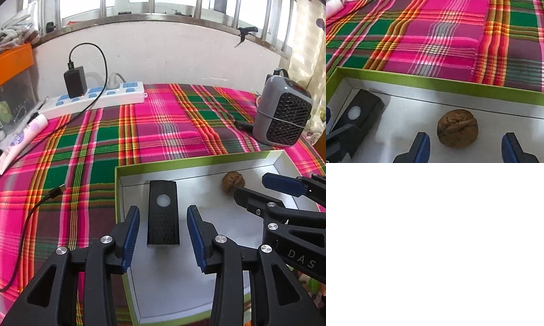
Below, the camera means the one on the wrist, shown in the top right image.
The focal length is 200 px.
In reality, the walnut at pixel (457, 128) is 2.9 centimetres wide.
